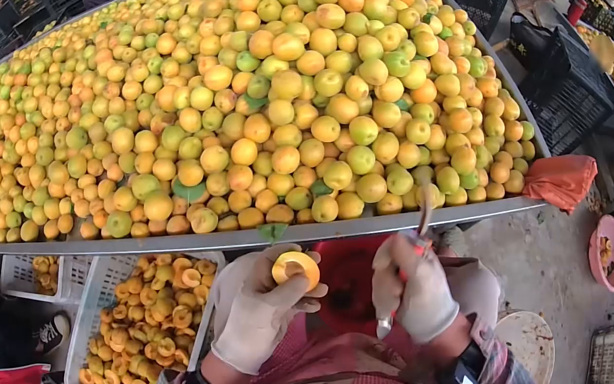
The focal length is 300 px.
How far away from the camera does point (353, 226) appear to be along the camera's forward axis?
46.3cm

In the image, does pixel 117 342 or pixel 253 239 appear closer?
pixel 253 239

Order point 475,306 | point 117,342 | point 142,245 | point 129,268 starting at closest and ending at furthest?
point 475,306, point 142,245, point 117,342, point 129,268

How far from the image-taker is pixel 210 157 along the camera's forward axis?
1.590 feet

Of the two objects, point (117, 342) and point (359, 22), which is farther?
point (117, 342)

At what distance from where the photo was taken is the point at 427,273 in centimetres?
27.3

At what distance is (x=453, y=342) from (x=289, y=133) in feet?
1.317

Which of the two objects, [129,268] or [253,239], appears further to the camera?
[129,268]

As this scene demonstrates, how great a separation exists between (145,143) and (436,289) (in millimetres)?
540

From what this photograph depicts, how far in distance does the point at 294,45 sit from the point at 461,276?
47.1cm

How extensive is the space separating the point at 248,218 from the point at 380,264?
0.841ft

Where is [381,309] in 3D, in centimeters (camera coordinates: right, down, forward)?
(8.4, 12.8, 30.6)

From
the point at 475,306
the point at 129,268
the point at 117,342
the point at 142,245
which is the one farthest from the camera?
the point at 129,268

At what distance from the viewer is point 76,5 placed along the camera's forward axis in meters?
1.263

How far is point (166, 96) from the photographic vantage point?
533mm

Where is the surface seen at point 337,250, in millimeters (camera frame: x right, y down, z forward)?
(90, 169, 861)

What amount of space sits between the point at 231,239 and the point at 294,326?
0.575 feet

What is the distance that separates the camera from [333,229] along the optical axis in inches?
18.06

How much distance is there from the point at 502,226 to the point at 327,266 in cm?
68.3

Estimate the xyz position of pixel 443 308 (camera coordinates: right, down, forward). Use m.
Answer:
(0.146, 0.120, 0.273)

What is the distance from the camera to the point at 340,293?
790 millimetres

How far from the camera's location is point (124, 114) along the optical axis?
0.586 metres

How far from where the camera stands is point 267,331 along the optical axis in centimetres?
27.8
